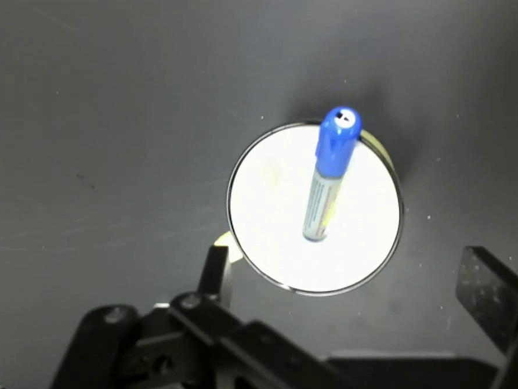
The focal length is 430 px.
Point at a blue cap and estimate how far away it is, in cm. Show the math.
Position in the image: (341, 126)
Opposite edges: (319, 135), (353, 148)
Size in the image = √((353 − 319)² + (148 − 135)²) = 36 px
True size ≈ 1.7 cm
Distance = focal length × true size ÷ size in the image = 430 × 1.7 ÷ 36 = 20.3 cm
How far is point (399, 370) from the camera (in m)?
0.092
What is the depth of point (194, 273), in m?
0.361
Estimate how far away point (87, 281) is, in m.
0.398
